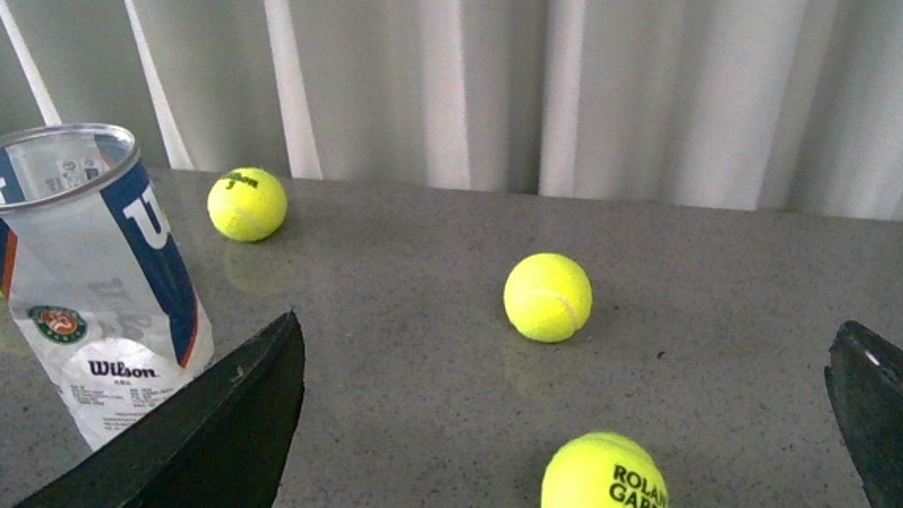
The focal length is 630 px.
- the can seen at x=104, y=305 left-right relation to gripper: left
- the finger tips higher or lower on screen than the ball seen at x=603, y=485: higher
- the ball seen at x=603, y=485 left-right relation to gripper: right
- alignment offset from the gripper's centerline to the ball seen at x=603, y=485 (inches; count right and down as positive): [1.7, 8.6]
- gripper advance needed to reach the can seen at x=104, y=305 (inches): 6.2
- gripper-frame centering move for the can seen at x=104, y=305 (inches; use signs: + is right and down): [-7.9, 5.0]
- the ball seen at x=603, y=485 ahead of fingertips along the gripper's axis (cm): 12.6
